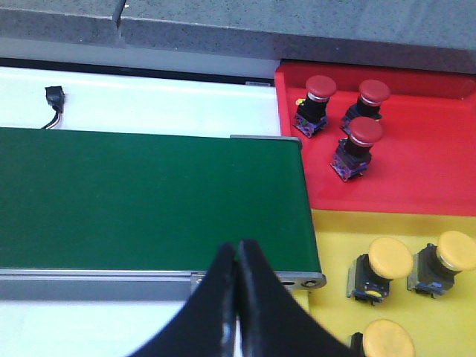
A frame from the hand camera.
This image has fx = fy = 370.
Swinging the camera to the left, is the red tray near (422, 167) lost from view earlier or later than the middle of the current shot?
earlier
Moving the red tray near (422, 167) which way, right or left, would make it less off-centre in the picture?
left
